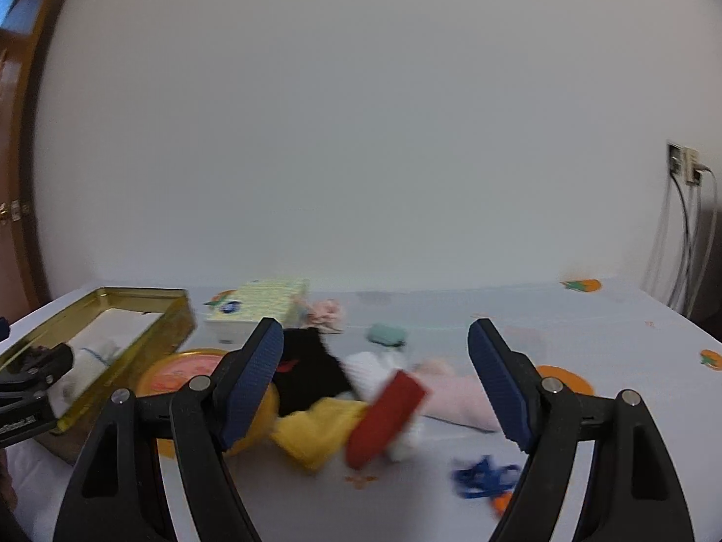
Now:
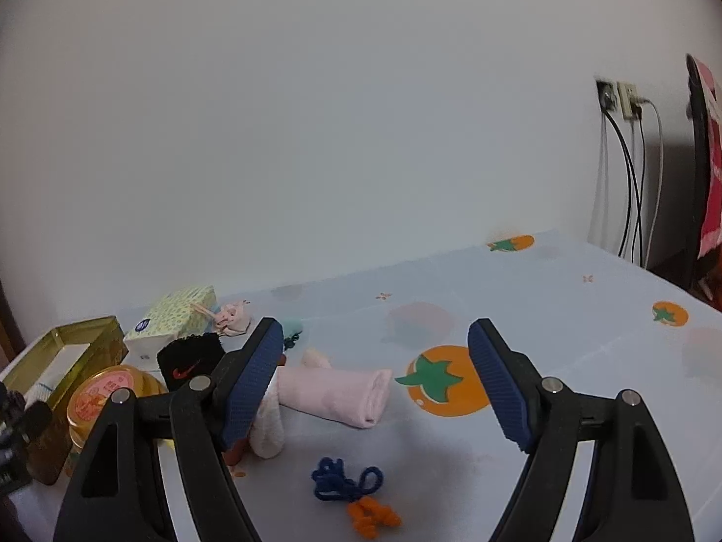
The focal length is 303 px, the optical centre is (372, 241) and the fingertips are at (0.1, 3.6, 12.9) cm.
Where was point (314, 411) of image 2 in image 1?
[443, 416]
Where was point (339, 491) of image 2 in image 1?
[483, 488]
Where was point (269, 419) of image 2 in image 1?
[403, 423]
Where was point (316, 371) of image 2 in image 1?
[444, 378]
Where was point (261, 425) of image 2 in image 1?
[396, 429]
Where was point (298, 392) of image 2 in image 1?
[428, 397]
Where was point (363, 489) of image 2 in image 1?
[502, 485]
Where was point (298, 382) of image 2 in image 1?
[426, 388]
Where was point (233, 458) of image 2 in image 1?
[357, 460]
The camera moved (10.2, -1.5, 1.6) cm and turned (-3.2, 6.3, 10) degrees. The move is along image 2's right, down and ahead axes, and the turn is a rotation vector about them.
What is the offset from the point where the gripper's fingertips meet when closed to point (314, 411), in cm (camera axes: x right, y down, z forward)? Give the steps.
Match in image 1: (443, 416)
Lens distortion: too large to triangulate
Estimated depth ≈ 20.9 cm
Right of the camera ≈ -4.6 cm
Down from the camera ≈ 13.4 cm
From the fingertips = (right, down, depth) - fingertips = (-4.6, 13.4, 20.9) - (0.1, 3.6, 12.9) = (-4.7, 9.8, 8.0) cm
Between the fingers? no
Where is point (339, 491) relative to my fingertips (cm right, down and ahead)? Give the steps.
Match in image 1: (483, 488)
Lens distortion: too large to triangulate
Estimated depth ≈ 14.1 cm
Right of the camera ≈ -2.0 cm
Down from the camera ≈ 15.7 cm
From the fingertips = (right, down, depth) - fingertips = (-2.0, 15.7, 14.1) - (0.1, 3.6, 12.9) = (-2.1, 12.1, 1.2) cm
Between the fingers? no
